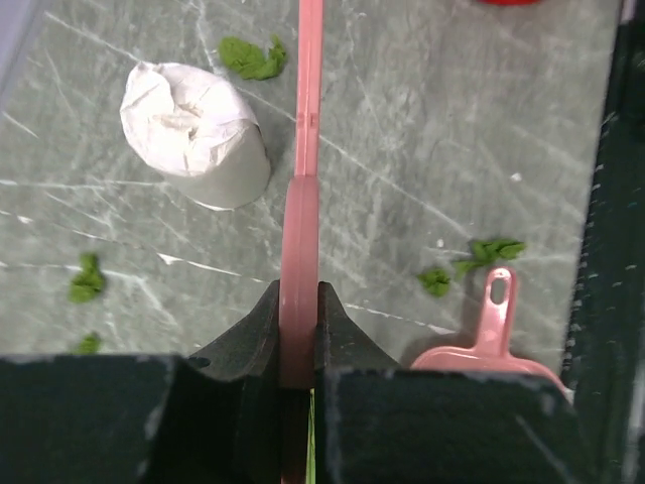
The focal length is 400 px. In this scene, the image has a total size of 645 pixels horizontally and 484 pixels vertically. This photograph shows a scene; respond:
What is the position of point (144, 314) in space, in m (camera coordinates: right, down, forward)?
(-0.194, 0.076, 0.431)

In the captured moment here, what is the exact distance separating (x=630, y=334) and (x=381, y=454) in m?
0.448

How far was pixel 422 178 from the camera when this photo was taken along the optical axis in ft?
1.387

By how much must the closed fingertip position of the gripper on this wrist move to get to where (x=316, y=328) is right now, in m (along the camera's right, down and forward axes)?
(0.005, 0.004, -0.049)

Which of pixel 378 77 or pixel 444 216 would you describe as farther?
pixel 378 77

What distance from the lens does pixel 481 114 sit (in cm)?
42.8

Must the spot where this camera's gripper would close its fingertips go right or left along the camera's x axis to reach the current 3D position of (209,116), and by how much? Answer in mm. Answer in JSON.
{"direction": "left", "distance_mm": 91}

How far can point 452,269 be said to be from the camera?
401 millimetres

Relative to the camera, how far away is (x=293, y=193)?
12.6cm

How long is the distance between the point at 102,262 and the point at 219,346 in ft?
1.407

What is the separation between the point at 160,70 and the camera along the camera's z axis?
1.150ft

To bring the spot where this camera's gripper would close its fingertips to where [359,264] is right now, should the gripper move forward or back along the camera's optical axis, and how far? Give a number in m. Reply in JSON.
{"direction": "forward", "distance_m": 0.264}

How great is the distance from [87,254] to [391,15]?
45.2 centimetres

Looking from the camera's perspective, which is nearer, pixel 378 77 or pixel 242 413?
pixel 242 413

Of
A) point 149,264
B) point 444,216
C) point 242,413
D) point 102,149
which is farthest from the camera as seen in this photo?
point 102,149

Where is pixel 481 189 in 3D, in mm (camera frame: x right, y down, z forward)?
(168, -58, 413)

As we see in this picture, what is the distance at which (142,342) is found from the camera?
0.425 meters

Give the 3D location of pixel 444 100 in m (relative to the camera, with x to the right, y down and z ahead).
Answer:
(0.138, -0.160, 0.437)

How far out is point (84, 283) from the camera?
43.8 centimetres

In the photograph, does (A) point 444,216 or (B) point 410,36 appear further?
(B) point 410,36

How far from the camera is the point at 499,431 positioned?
0.103ft

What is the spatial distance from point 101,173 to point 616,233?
0.568 m

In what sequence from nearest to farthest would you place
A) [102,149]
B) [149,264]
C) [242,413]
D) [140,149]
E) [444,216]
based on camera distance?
1. [242,413]
2. [140,149]
3. [444,216]
4. [149,264]
5. [102,149]

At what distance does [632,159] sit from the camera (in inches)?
15.64

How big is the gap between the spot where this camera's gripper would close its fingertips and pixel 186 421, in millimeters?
117

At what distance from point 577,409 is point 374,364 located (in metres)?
0.387

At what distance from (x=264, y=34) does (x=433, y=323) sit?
39.2 cm
